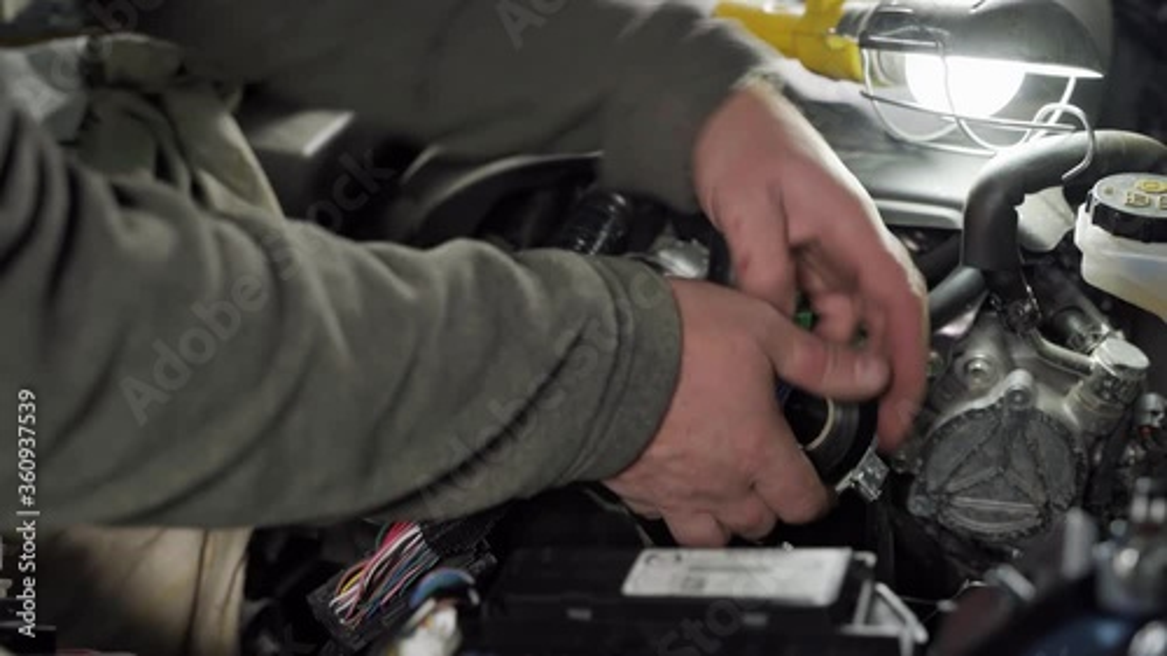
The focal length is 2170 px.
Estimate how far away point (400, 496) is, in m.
0.897
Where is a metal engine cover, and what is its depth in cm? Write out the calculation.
Location: (1000, 468)
Edges: (923, 517), (1065, 423)
Size in pixels = sqrt((1065 - 923)^2 + (517 - 423)^2) = 170 px
Actual size ≈ 7.9 cm
Depth = focal length * actual size / size in pixels = 2170 * 7.9 / 170 = 100.8 cm
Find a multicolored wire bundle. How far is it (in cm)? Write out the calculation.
Location: (383, 573)
Edges: (339, 617), (421, 535)
Size in pixels = sqrt((421 - 339)^2 + (617 - 535)^2) = 116 px
Actual size ≈ 5.5 cm
Depth = focal length * actual size / size in pixels = 2170 * 5.5 / 116 = 102.9 cm
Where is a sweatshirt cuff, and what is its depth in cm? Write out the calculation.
Location: (633, 370)
Edges: (615, 475), (652, 271)
Size in pixels = sqrt((652 - 615)^2 + (475 - 271)^2) = 207 px
Actual size ≈ 8.6 cm
Depth = focal length * actual size / size in pixels = 2170 * 8.6 / 207 = 90.2 cm
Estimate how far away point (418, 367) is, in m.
0.879
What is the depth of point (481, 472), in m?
0.906
